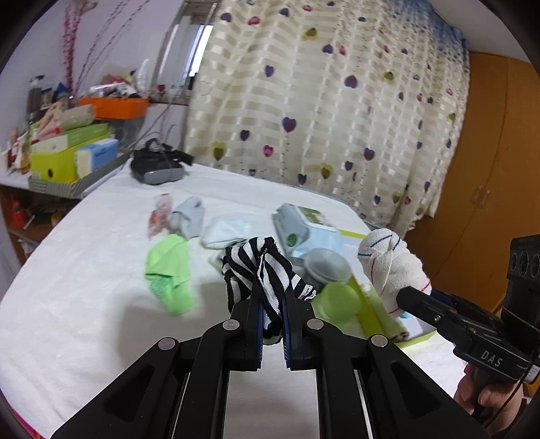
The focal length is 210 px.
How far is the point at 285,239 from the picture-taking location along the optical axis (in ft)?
1.219

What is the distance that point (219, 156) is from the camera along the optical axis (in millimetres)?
726

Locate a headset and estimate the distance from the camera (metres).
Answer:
(159, 165), 0.428 metres

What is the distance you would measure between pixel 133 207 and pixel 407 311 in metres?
0.443

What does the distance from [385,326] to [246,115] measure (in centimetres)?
74.3

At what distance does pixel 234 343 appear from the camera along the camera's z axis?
0.072 m

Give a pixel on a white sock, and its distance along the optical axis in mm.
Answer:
(223, 233), 307 mm

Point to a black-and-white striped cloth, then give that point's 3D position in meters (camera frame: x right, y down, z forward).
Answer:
[257,267], at (-0.007, 0.022, 0.120)

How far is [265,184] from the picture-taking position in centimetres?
63.8

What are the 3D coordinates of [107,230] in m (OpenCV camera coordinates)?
(-0.268, 0.002, 0.269)

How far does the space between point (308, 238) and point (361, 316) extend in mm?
147

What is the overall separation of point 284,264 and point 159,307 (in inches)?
6.85

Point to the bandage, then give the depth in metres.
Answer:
(392, 263), 0.142 metres

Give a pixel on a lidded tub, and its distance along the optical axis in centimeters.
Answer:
(329, 267), 27.2 centimeters

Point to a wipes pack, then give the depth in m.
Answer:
[304, 226], 0.339 m

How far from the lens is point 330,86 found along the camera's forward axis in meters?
0.646

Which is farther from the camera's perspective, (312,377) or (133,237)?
(133,237)

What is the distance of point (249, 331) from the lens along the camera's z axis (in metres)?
0.077

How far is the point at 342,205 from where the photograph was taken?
2.284 ft

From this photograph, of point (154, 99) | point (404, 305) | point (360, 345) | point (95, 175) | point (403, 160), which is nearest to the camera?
point (360, 345)

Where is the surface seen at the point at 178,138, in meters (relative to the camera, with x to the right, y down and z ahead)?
(-0.364, -0.362, 0.720)

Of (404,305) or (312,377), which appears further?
(312,377)

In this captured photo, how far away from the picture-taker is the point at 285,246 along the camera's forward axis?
14.60 inches
